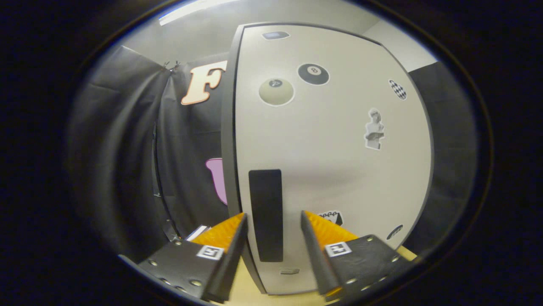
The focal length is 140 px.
**Question:** Find the depth of pixel (170, 193). In inches, please. No need to be exact. Say it as you would aloud.
**Answer:** twenty-six inches

**Question:** Please report the distance between the lens and the cabinet door at (335, 161). In inches, please. No need to be exact. Say it as you would aloud.
**Answer:** five inches

**Question:** Pixel (341, 98) or pixel (176, 221), which one's closer?
**Answer:** pixel (341, 98)

